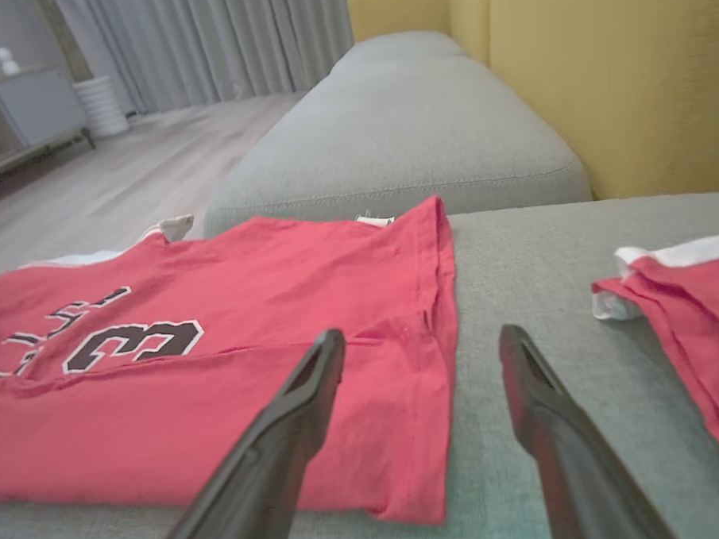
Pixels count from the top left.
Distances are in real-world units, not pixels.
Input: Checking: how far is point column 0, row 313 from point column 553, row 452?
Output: About 40.0cm, straight-line.
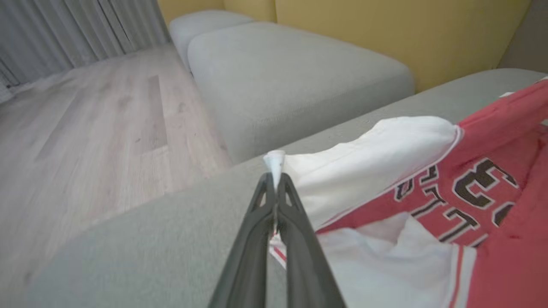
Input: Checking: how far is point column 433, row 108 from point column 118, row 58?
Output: About 329.2cm, straight-line.
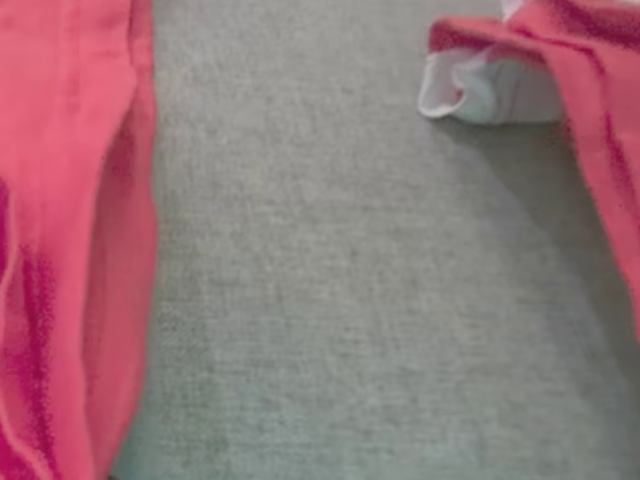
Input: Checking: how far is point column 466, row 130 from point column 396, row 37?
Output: About 4.1cm, straight-line.
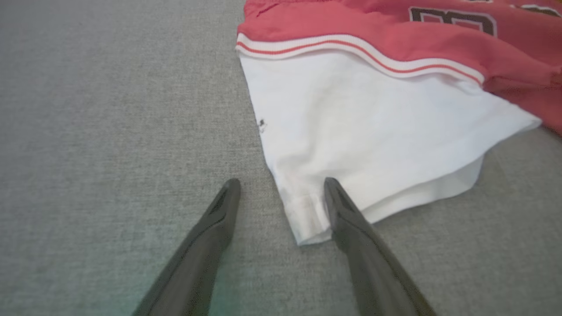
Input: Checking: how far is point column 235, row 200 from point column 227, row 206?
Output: About 0.8cm, straight-line.
